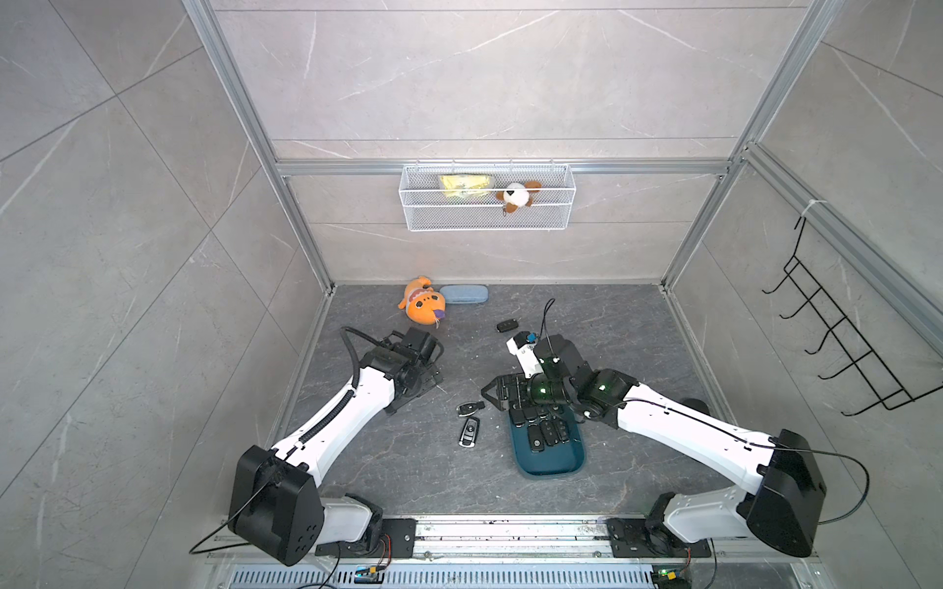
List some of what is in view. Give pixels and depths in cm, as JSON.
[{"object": "Mercedes key chrome black", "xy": [467, 408], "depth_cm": 92.8}, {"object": "BMW key silver black", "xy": [470, 429], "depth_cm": 88.6}, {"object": "orange plush toy", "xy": [424, 305], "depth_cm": 106.2}, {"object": "black key", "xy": [510, 324], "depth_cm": 110.5}]
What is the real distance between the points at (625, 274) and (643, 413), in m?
0.843
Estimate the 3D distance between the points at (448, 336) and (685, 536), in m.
0.729
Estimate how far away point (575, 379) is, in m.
0.589
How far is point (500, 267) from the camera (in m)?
1.232
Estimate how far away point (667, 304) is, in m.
1.207
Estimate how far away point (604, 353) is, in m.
1.054
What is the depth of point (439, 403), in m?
0.953
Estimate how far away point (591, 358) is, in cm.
104.6
